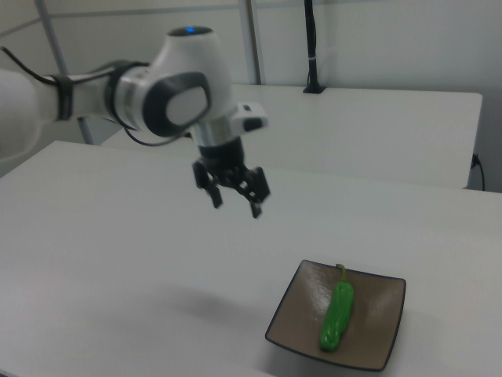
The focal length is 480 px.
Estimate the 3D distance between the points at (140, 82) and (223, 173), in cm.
24.1
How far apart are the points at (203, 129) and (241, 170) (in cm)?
10.8
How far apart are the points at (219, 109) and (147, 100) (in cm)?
13.0
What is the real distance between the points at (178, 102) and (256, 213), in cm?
28.3
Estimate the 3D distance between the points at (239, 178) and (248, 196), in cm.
3.8
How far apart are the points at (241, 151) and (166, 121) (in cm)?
18.2
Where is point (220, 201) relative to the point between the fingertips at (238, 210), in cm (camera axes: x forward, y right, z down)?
2.0, -3.5, -1.7
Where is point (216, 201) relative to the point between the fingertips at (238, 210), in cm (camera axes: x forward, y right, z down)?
1.1, -4.1, -1.7
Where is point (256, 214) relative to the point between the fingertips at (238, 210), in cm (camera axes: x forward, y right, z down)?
-3.6, 3.5, 0.4
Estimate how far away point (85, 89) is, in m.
0.688
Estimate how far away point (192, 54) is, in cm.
67.6
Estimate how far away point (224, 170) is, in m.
0.800
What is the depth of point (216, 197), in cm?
90.6
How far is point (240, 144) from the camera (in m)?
0.803
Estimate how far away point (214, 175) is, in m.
0.841
